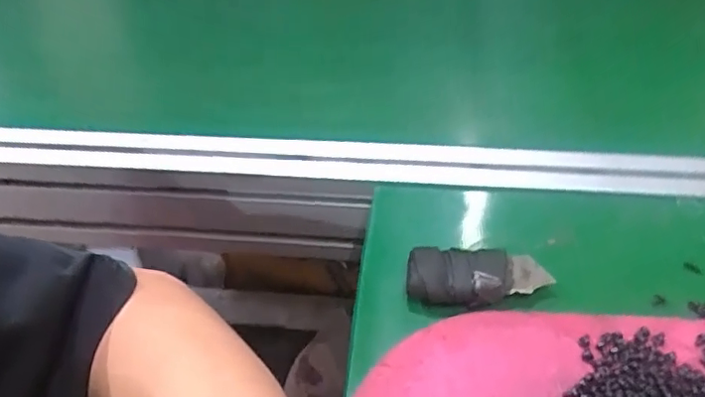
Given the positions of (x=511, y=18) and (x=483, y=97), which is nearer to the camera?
(x=511, y=18)

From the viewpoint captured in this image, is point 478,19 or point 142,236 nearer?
point 142,236

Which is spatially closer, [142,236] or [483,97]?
[142,236]

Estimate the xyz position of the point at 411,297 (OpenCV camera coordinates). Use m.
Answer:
(0.030, 0.050, 0.290)

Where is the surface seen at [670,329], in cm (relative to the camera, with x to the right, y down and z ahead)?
(14.8, 6.1, 26.4)

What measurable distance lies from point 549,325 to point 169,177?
264mm

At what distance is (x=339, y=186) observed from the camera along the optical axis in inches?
14.77

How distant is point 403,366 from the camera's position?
0.260 m

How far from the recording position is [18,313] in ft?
0.759

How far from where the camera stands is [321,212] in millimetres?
396

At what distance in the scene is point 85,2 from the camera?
82.1 cm

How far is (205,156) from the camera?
0.400 metres

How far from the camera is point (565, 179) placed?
368 mm

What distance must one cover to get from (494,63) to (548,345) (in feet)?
1.936

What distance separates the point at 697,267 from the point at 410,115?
1.939 ft

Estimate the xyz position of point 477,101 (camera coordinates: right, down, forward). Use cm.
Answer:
(18.3, -14.2, 83.3)

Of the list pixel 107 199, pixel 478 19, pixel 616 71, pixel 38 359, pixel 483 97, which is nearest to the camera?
pixel 38 359

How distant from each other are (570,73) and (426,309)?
710mm

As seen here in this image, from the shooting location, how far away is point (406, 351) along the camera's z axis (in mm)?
264

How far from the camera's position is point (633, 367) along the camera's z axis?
24.8 centimetres

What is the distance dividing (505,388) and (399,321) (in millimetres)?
61

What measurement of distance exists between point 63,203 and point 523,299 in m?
0.341

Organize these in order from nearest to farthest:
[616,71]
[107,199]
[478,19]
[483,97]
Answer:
1. [107,199]
2. [478,19]
3. [483,97]
4. [616,71]
